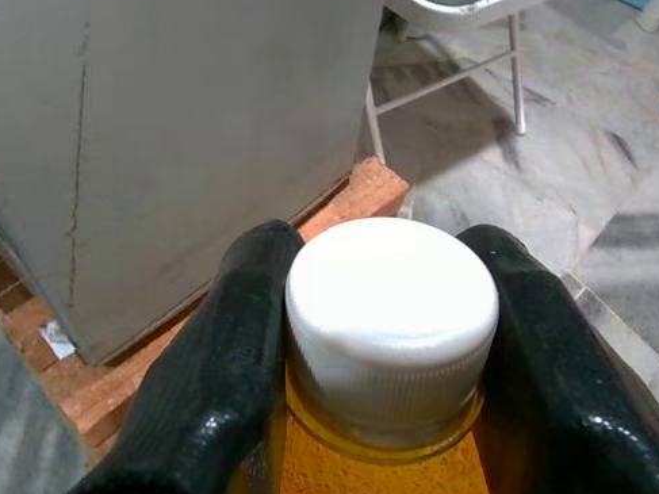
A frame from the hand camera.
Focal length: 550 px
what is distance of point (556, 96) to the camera Maybe 133.6 cm.
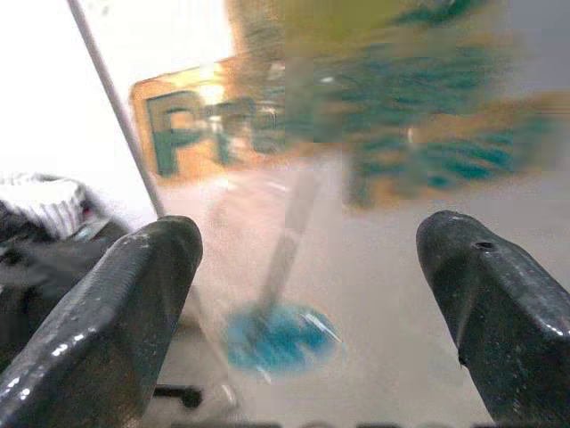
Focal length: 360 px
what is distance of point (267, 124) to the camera Maybe 29.0 cm.
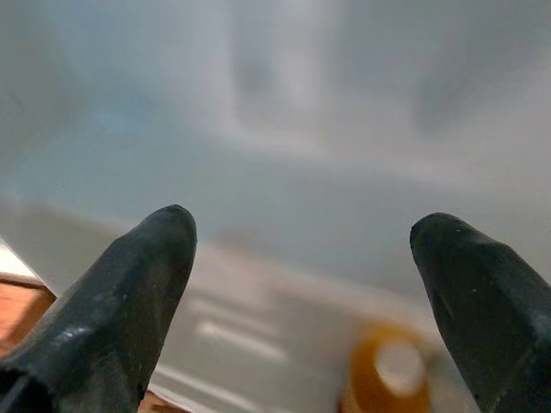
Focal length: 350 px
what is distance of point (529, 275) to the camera Maybe 6.4 cm.
